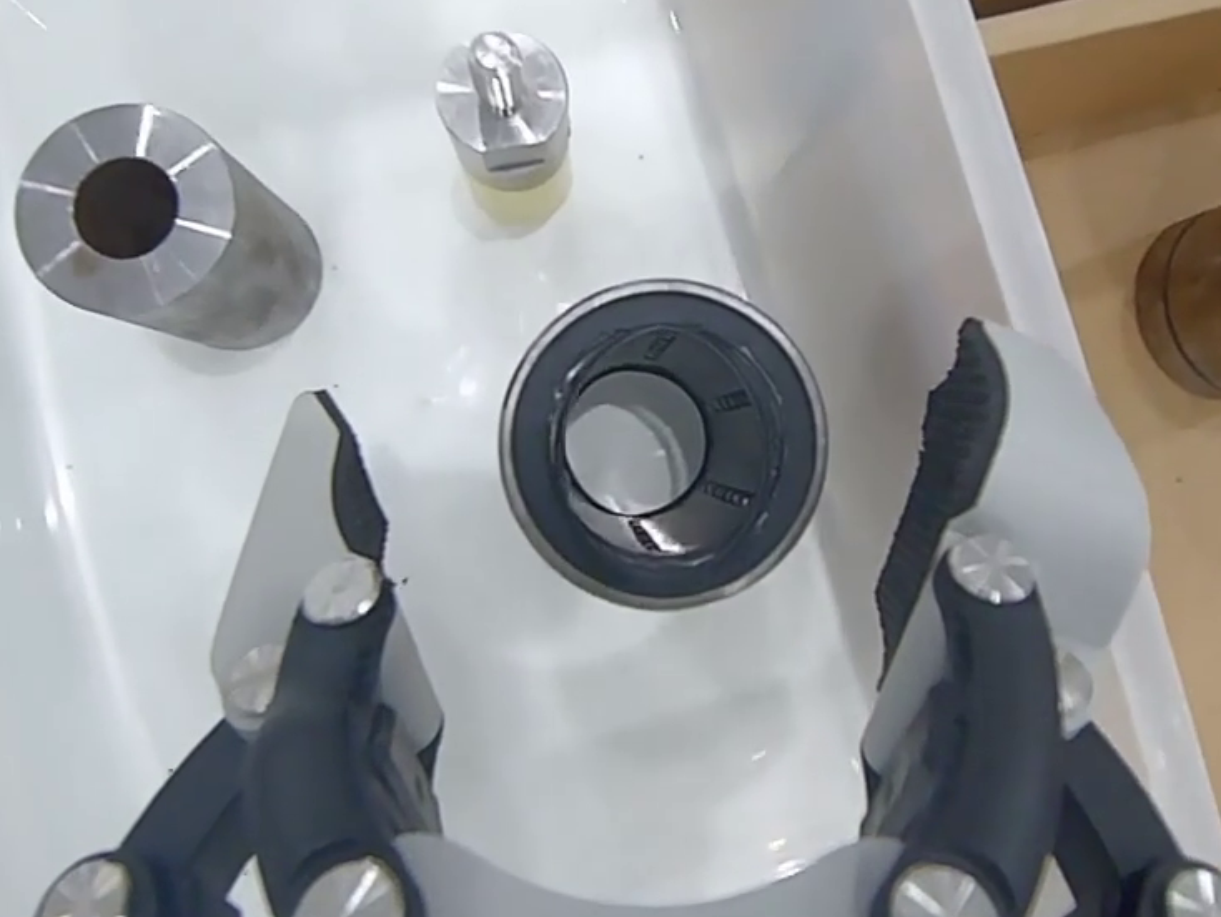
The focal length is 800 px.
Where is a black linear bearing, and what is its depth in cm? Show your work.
Pixel: (578, 513)
Opposite edges: (499, 445), (827, 445)
Apparent span = 827 − 499 = 328 px
Actual span ≈ 5.0 cm
Depth = focal length × actual span / apparent span = 800 × 5.0 / 328 = 12.2 cm
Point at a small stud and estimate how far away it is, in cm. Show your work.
Pixel: (499, 110)
Opposite edges: (438, 110), (569, 110)
Apparent span = 569 − 438 = 131 px
Actual span ≈ 2.5 cm
Depth = focal length × actual span / apparent span = 800 × 2.5 / 131 = 15.3 cm
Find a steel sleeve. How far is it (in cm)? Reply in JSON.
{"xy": [167, 245], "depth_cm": 13.6}
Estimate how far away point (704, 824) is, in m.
0.19
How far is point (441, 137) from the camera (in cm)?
19.6
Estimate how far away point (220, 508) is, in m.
0.18
